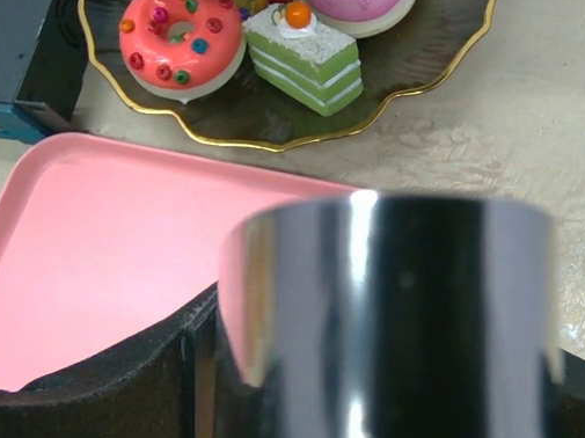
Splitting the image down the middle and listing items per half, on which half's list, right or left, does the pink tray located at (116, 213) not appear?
right
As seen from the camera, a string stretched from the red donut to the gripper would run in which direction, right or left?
right
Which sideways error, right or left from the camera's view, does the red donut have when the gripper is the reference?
left
